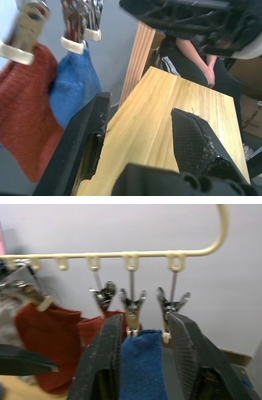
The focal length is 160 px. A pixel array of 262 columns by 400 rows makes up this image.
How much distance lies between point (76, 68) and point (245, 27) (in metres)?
0.123

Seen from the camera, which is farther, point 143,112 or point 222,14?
point 143,112

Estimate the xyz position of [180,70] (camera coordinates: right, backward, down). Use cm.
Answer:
(28.2, -90.8, -15.1)

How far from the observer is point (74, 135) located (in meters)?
0.063

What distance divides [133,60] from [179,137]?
0.357 m

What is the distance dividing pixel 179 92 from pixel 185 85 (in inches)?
2.38

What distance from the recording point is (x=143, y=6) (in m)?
0.100

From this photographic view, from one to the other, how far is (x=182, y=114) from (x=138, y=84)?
1.165 ft

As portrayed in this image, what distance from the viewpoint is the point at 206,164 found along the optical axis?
0.209 ft

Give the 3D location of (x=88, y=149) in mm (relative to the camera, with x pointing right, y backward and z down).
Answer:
(-16, -62, 20)

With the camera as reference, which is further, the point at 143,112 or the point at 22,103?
the point at 143,112

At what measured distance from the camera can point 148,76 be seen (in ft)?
1.581

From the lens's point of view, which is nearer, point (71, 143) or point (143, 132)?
point (71, 143)

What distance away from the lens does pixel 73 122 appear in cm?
7.0

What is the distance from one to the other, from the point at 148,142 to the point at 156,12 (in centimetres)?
23.8

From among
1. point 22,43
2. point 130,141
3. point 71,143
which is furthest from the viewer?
point 130,141

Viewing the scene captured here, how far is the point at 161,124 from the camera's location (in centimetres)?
33.2

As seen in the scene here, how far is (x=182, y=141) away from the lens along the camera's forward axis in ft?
0.276

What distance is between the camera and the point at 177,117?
9.7 cm

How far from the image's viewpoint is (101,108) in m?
0.076

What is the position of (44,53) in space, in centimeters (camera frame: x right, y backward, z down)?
(-6.1, -11.3, -3.1)

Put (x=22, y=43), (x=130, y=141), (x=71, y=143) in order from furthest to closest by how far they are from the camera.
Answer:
(x=130, y=141) > (x=22, y=43) > (x=71, y=143)

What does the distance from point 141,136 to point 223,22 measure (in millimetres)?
239
